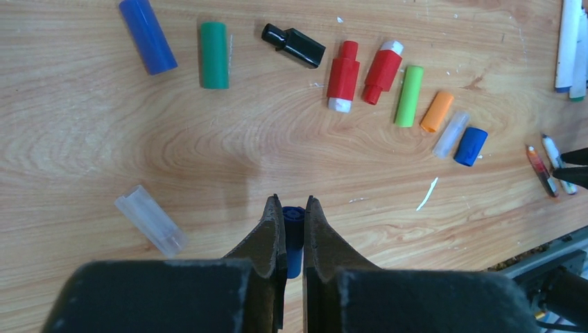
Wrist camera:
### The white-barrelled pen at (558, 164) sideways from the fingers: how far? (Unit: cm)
Laterally, the white-barrelled pen at (558, 164) lies away from the gripper tips by 30 centimeters right.

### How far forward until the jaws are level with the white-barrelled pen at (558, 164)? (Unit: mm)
Counting only the direction the gripper points, the white-barrelled pen at (558, 164) is ahead of the jaw tips by 139 millimeters.

